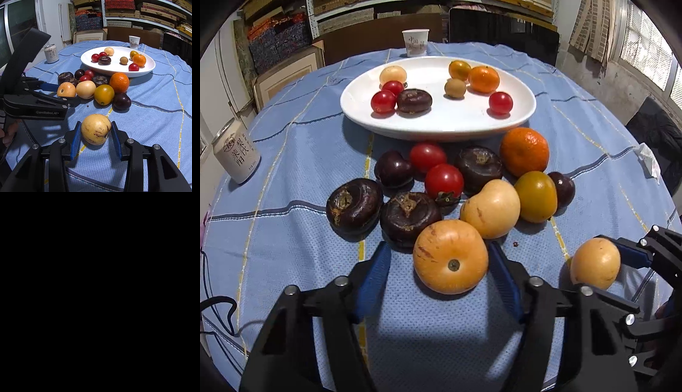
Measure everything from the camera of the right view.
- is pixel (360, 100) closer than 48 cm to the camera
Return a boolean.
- True
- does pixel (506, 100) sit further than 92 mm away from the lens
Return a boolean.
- True
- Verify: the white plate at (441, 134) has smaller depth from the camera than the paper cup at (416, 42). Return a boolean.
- True
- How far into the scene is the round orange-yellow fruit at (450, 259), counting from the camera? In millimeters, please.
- ~91 mm.
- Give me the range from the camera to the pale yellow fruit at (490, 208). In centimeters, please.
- ~10.5 cm.
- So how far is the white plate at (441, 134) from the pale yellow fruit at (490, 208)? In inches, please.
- ~2.8 in.
